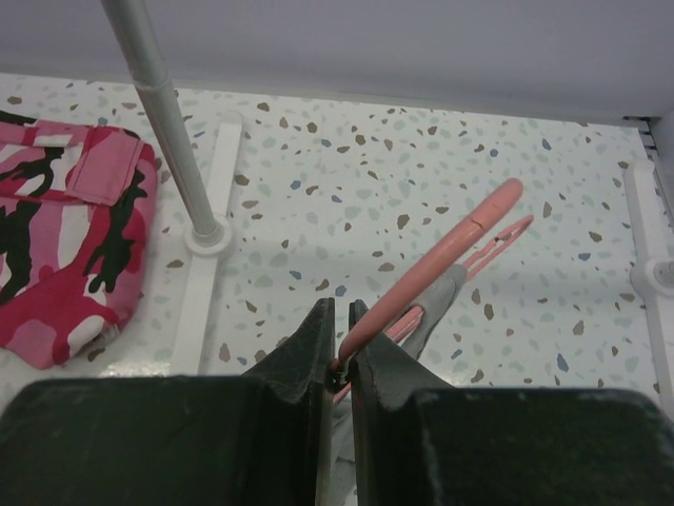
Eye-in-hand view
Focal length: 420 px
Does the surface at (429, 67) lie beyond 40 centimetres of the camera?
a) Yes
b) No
a)
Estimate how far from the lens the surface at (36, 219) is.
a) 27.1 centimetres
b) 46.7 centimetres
b)
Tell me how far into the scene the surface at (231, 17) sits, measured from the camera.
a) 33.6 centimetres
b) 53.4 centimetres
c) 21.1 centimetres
b)
